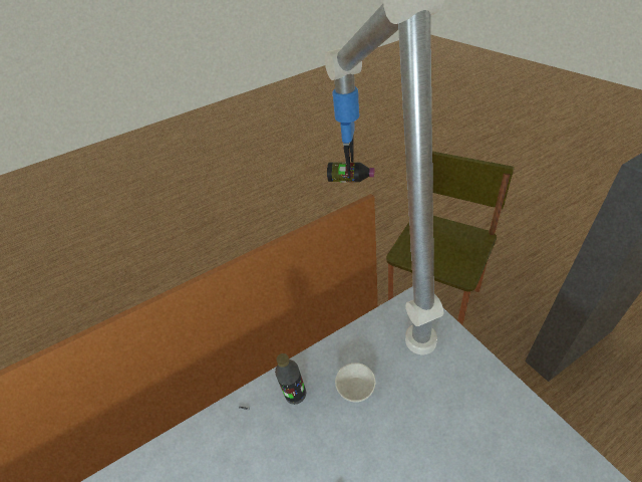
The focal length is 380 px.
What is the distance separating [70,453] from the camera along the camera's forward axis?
1239 millimetres

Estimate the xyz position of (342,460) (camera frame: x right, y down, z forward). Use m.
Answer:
(0.053, 0.535, 0.917)

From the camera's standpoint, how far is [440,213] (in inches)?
108.23

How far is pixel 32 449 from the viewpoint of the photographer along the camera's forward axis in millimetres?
1145

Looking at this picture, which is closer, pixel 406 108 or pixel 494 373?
pixel 406 108

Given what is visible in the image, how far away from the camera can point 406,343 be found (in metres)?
1.108

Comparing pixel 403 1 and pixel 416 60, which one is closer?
pixel 403 1

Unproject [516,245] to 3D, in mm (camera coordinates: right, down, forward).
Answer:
(1265, 29, 2436)

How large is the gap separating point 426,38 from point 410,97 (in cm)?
9.5

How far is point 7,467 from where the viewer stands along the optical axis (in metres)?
1.135

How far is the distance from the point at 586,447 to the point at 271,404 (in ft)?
2.535

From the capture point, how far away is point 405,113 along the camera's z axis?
704mm

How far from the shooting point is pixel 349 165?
113.0 centimetres

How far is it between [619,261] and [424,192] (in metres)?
0.898

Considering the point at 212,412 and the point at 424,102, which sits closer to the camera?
the point at 424,102

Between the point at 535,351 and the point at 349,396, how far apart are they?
1207mm

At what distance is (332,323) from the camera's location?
5.300 feet
